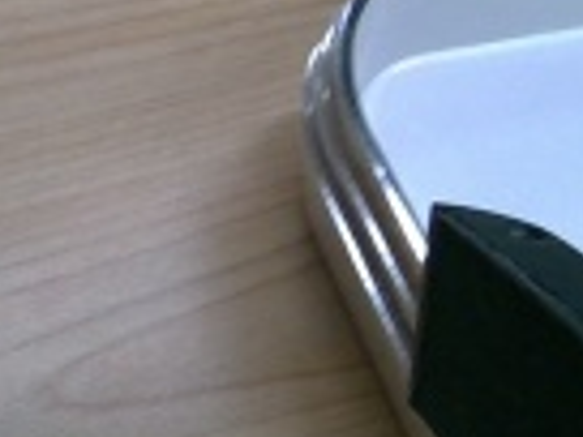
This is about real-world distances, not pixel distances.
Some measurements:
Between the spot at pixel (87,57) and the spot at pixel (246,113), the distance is 2.8 cm.
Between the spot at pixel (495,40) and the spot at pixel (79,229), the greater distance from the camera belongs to the spot at pixel (495,40).
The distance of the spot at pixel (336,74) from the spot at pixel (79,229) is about 4.7 cm.
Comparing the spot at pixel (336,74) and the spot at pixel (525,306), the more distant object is the spot at pixel (336,74).
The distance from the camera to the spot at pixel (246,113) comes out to 15.8 cm.
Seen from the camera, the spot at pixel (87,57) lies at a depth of 15.2 cm.
